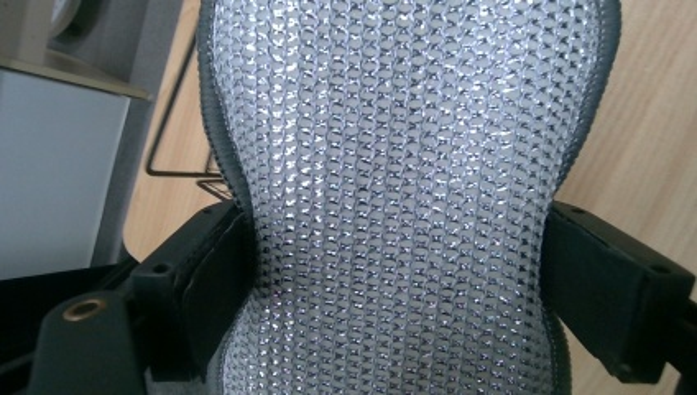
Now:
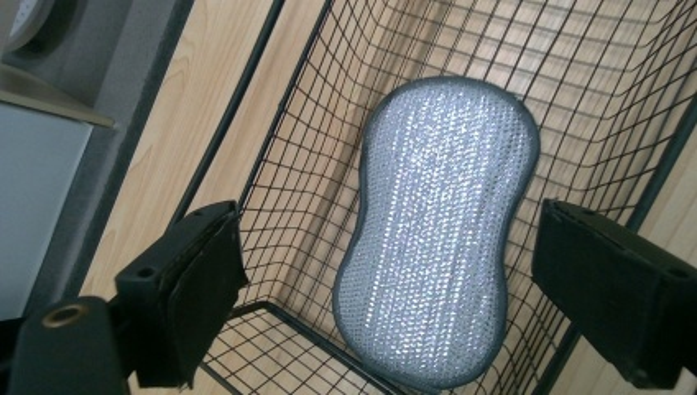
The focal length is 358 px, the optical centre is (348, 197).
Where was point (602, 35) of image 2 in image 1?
out of view
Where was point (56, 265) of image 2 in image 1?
[111, 227]
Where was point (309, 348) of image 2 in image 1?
hidden
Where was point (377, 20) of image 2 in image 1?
out of view
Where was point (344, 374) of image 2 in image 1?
hidden
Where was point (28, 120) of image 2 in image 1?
[76, 96]
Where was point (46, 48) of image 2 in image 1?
[83, 31]
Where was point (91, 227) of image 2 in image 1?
hidden
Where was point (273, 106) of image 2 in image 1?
hidden
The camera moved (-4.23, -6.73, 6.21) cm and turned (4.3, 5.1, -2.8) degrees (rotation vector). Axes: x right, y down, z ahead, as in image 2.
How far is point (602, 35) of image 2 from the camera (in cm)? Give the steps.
Match in image 1: out of view, so can't triangulate
Estimated depth ≈ 18.9 cm
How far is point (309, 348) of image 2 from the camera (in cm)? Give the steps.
Match in image 1: hidden, so can't triangulate
Estimated depth ≈ 24.2 cm
